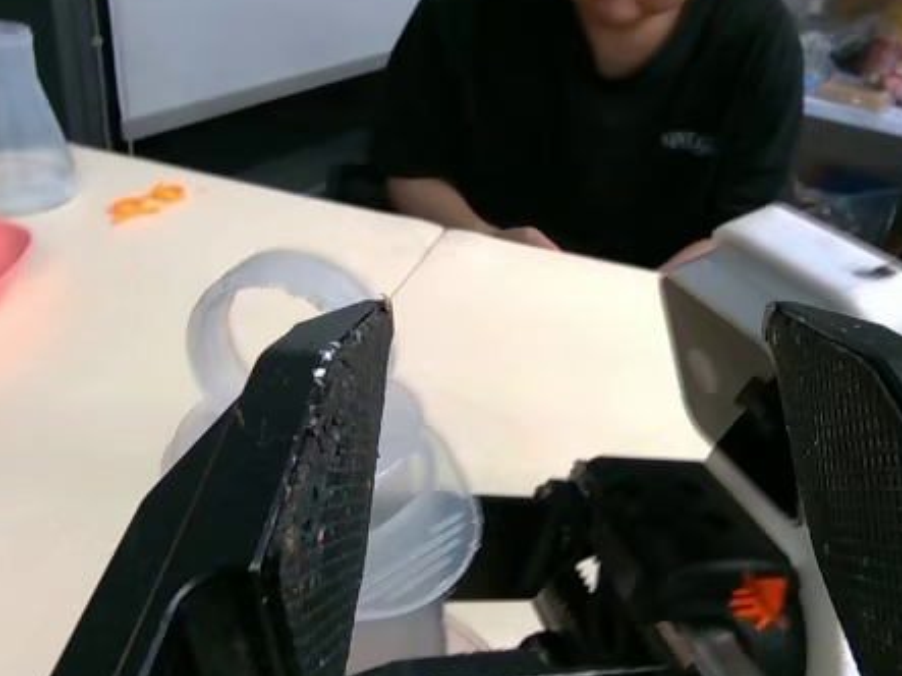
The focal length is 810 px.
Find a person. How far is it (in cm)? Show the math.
Pixel: (650, 41)
Opposite edges: (408, 21), (791, 21)
Apparent size = 791 - 408 = 383 px
Real size: about 43.0 cm
Distance = focal length * real size / apparent size = 810 * 43.0 / 383 = 90.9 cm
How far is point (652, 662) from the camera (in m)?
0.141
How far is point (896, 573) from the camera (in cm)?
7.3
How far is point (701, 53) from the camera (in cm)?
85.7
